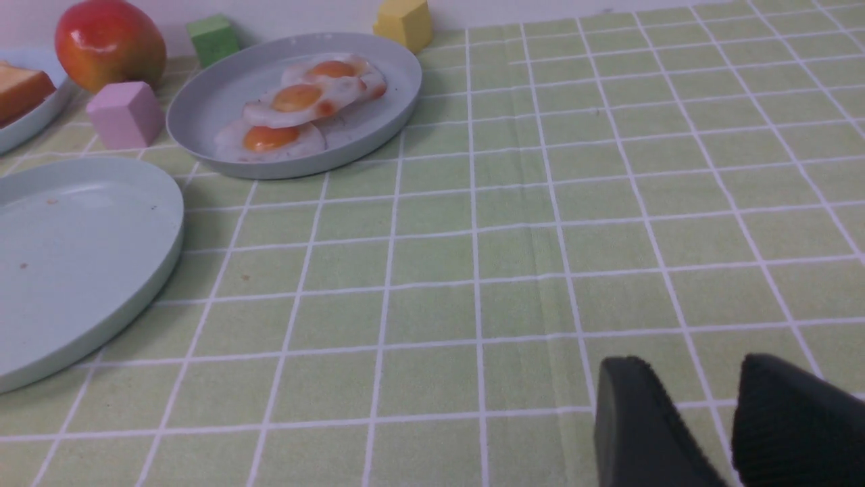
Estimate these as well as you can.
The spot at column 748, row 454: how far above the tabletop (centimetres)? It's 12.5 cm up.
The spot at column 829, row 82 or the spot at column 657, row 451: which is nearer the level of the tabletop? It's the spot at column 829, row 82.
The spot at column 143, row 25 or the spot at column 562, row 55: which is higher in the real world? The spot at column 143, row 25 is higher.
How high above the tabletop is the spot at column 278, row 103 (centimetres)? It's 1.9 cm up.
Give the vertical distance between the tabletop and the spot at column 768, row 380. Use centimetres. Its height is 14.1 cm.
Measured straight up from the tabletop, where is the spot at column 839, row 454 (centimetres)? It's 14.6 cm up.
